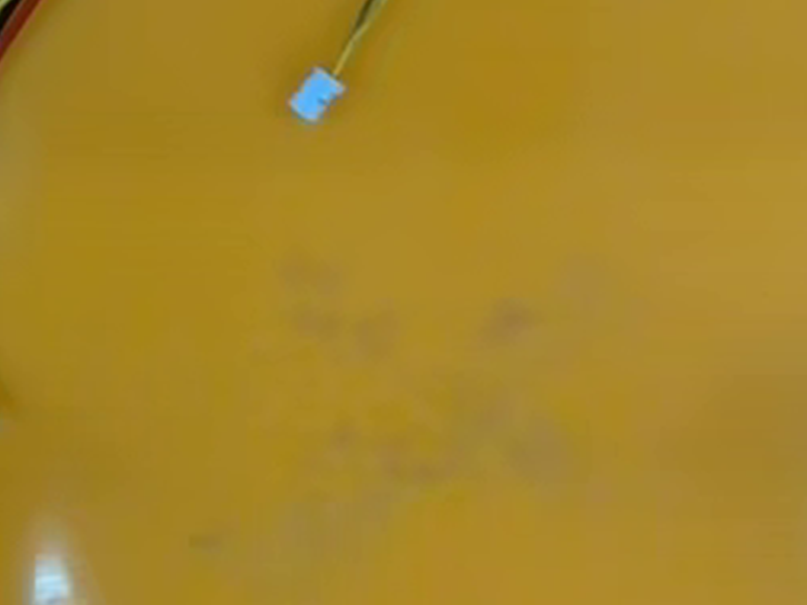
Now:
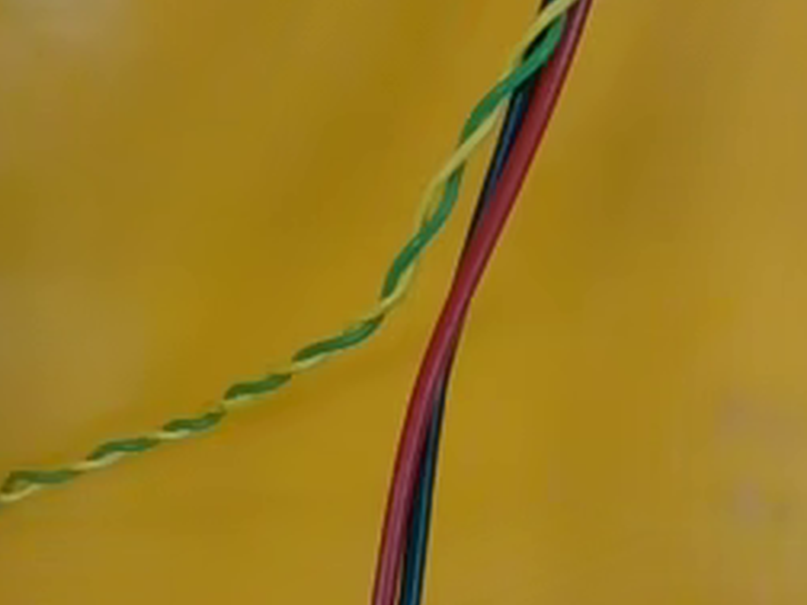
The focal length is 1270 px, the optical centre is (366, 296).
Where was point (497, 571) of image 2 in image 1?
[160, 361]
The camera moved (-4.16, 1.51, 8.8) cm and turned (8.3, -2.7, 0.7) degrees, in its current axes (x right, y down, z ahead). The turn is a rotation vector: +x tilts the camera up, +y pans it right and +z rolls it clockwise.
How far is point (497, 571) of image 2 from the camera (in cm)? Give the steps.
In image 1: (160, 361)
Lens distortion: small
With the camera's turn undone = (160, 361) rotated by (-8.3, 2.7, -0.7) degrees = (220, 549)
Shift in x = 220 - 497 = -277 px
Pixels from centre = 220 - 366 = -146 px
Depth = (focal length · move right - pixels from centre · move ahead) / shift = (1270 · (-4.16) - (-146) · 8.8) / (-277) = (-5283.2 - (-1284.8)) / (-277) = -3998.4 / (-277) = 14.4 cm
